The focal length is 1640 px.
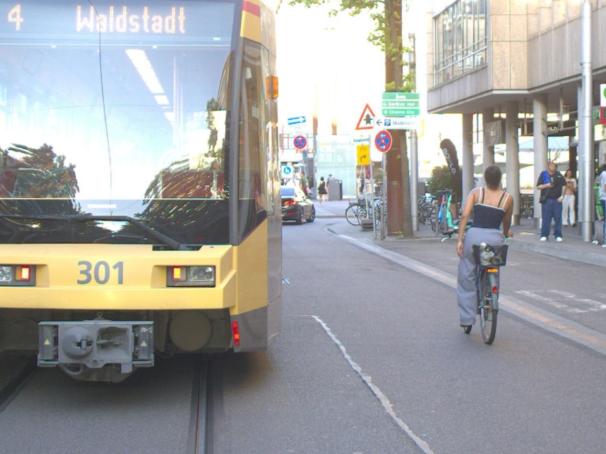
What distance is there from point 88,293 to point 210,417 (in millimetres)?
1195

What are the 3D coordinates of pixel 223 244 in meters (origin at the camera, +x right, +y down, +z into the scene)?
(-0.53, 0.12, 10.88)

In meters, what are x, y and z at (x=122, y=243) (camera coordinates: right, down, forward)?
(-1.19, 0.11, 10.81)

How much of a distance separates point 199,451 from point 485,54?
43.2 m

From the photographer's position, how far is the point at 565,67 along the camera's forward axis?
42690mm

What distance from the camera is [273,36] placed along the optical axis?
1170 centimetres

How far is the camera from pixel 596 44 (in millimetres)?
39055

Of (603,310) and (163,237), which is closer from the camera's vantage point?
(163,237)

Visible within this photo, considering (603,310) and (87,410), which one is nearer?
(87,410)

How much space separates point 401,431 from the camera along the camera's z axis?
33.7 feet

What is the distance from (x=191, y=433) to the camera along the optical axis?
10.0 metres

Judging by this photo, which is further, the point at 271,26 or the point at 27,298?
the point at 271,26

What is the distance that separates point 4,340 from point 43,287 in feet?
3.60

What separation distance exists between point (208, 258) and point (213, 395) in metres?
1.06

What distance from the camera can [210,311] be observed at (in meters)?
10.7

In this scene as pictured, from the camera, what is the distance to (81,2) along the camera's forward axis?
11.3 metres

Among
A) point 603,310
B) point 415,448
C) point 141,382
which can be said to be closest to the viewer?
point 415,448

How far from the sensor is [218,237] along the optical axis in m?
11.0

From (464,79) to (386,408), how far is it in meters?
43.4

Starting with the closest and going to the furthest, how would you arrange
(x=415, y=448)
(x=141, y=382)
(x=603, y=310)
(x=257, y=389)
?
(x=415, y=448) → (x=141, y=382) → (x=257, y=389) → (x=603, y=310)

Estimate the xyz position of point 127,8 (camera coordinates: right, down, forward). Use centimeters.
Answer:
(-122, -152, 1137)

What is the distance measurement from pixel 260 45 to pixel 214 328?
6.45 feet

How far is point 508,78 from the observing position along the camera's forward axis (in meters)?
45.7
